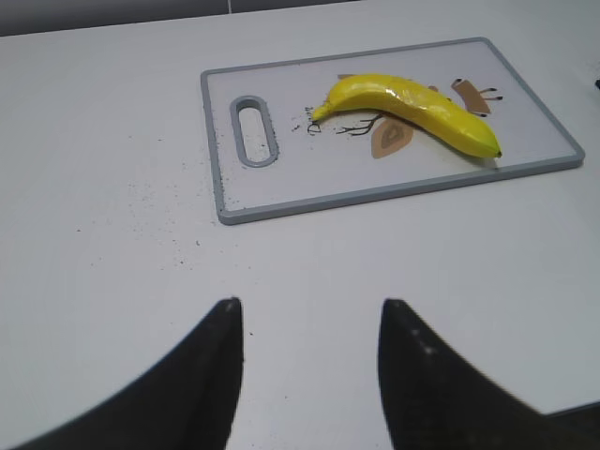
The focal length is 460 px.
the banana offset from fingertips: 9.1 cm to the right, 1.9 cm up, 37.4 cm forward
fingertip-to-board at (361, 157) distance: 35.3 cm
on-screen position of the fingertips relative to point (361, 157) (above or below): below
